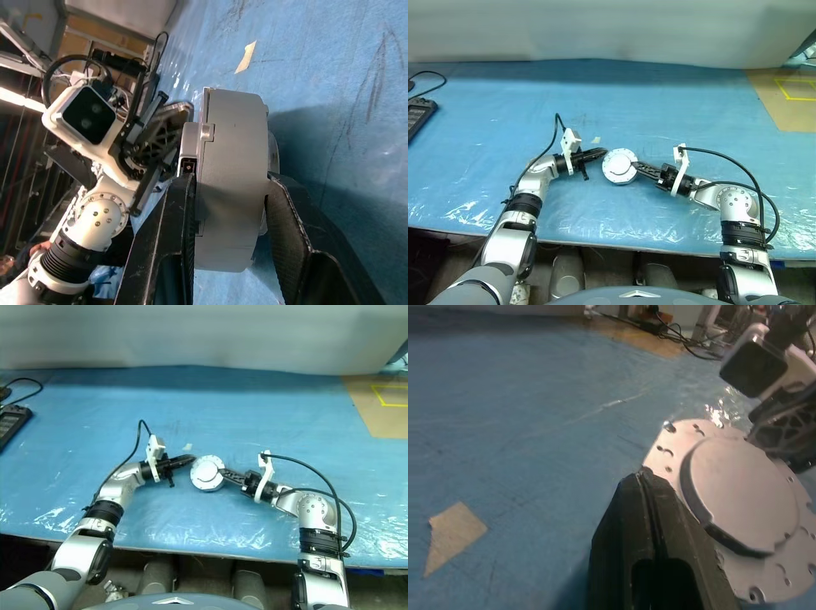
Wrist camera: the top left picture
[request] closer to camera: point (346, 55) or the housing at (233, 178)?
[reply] the housing at (233, 178)
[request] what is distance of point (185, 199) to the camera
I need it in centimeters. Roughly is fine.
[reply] 8 centimeters
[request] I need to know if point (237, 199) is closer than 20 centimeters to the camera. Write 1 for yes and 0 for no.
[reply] 1
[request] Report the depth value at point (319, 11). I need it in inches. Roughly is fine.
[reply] 6 inches
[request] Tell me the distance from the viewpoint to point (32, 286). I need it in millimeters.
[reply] 276 millimeters
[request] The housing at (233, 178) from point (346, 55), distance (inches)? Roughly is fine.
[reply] 3 inches
